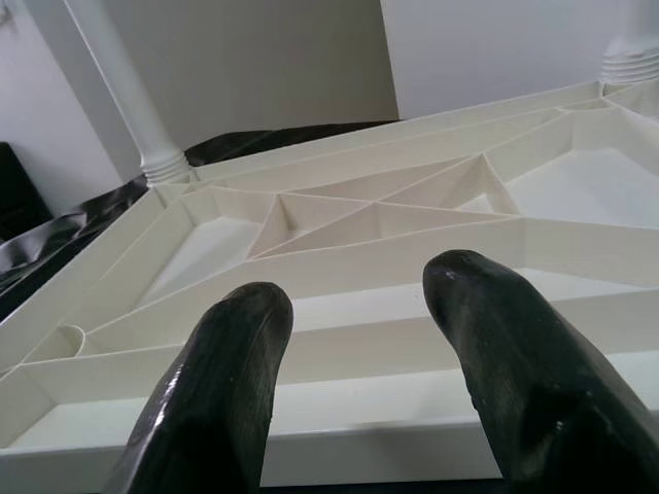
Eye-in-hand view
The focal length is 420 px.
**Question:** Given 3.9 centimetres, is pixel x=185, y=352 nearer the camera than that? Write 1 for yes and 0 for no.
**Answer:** 0

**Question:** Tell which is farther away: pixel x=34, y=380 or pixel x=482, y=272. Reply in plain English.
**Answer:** The more distant is pixel x=34, y=380.

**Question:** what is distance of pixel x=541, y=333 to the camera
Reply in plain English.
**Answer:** Somewhere near 6.3 centimetres.

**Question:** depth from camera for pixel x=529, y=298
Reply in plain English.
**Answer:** 7.0 centimetres.

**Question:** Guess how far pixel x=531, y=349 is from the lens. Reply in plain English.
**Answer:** 6.2 centimetres, roughly.

